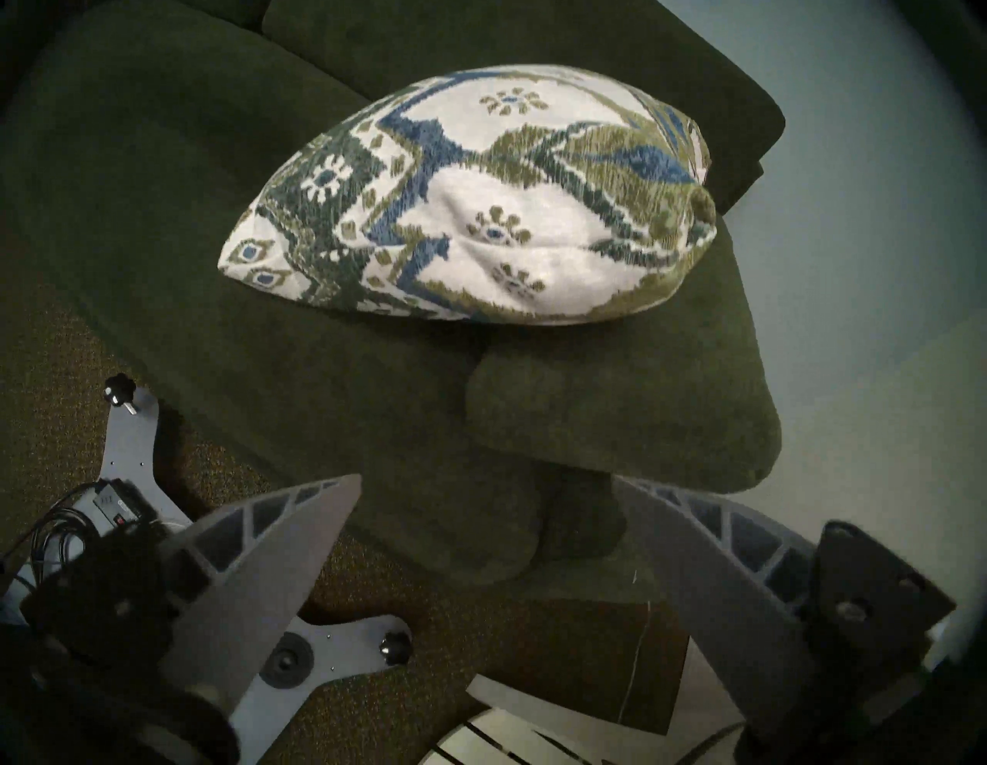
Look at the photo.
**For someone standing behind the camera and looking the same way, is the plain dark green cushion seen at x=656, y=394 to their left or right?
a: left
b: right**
b

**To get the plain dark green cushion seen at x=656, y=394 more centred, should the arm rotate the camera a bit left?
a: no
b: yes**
a

